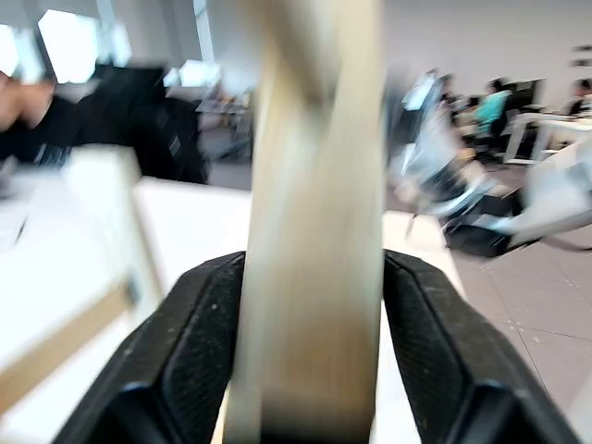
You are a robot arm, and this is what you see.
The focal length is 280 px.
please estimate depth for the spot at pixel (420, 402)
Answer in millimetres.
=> Roughly 62 mm
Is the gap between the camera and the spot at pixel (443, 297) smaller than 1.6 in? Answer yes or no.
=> No
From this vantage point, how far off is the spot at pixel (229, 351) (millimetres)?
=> Roughly 74 mm
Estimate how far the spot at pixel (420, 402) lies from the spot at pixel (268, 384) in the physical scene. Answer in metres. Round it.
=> Roughly 0.04 m
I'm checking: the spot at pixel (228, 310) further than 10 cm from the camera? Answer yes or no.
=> No
